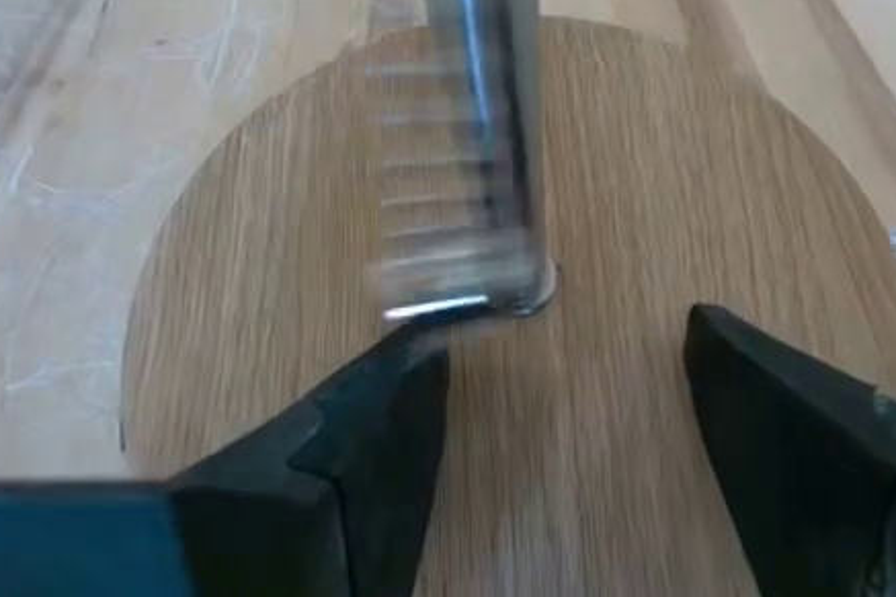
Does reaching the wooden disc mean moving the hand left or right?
right

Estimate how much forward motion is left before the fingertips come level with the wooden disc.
about 3.3 cm

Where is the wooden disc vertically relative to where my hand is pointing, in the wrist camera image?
1.3 cm up

